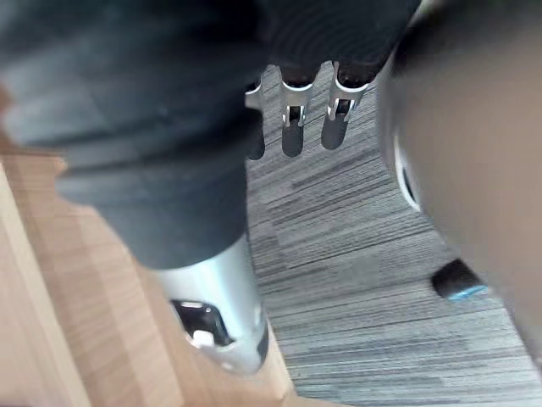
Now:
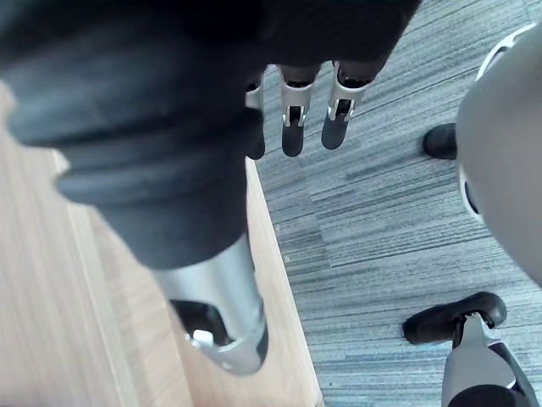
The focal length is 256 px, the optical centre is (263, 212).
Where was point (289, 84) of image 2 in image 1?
on the gripper
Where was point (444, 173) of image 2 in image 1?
[373, 177]
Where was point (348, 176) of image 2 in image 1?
[294, 185]
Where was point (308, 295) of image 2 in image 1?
[271, 295]
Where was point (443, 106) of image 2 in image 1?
[366, 116]
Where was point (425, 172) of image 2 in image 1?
[358, 177]
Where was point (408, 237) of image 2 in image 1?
[350, 238]
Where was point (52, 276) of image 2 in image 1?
[13, 302]
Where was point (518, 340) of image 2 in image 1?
[456, 328]
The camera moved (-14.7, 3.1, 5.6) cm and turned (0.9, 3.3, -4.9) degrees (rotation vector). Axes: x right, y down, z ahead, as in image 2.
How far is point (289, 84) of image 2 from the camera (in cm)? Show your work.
In image 1: it moves with the camera, so can't triangulate
Estimated depth ≈ 13.6 cm
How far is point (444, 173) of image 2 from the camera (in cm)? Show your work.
In image 1: (373, 177)
Lens distortion: small
Corrected for the turn = (373, 177) rotated by (-0.9, -3.3, 4.9) degrees = (358, 190)
Shift in x = 358 - 444 = -86 px
Pixels from centre = 358 - 263 = 95 px
Depth = (focal length × move right - pixels from centre × move ahead) / shift = (256 × (-14.7) - 95 × 5.6) / (-86) = (-3763.2 - 532) / (-86) = -4295.2 / (-86) = 49.9 cm
